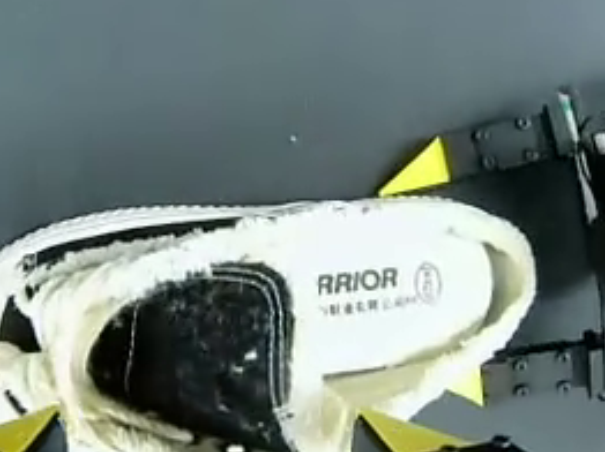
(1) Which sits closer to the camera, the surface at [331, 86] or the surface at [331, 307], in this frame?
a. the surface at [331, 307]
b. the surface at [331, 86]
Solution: a
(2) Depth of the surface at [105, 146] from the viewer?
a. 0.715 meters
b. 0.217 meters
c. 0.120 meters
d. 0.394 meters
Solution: b
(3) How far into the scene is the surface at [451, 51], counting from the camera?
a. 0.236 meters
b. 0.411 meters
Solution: a
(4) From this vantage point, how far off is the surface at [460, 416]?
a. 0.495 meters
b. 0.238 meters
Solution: b
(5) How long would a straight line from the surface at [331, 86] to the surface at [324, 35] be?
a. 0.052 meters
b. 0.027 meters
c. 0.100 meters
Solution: b
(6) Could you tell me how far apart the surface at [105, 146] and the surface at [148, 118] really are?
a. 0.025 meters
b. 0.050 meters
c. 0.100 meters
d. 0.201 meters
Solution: a
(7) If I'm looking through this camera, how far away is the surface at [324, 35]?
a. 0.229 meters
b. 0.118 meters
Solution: a
